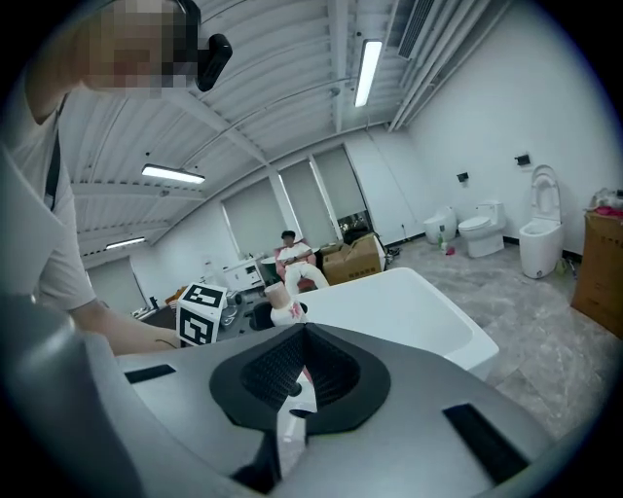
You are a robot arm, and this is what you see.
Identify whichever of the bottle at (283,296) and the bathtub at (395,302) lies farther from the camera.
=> The bathtub lies farther out.
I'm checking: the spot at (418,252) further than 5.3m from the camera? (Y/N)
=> N
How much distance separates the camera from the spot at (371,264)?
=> 1.78m.
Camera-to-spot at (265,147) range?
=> Depth: 2.53m.
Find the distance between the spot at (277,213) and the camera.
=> Around 3.25m.
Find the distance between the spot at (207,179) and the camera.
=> Roughly 2.67m.
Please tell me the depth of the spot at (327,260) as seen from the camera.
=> Its depth is about 2.12m.
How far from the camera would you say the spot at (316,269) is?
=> 1.80m, roughly.
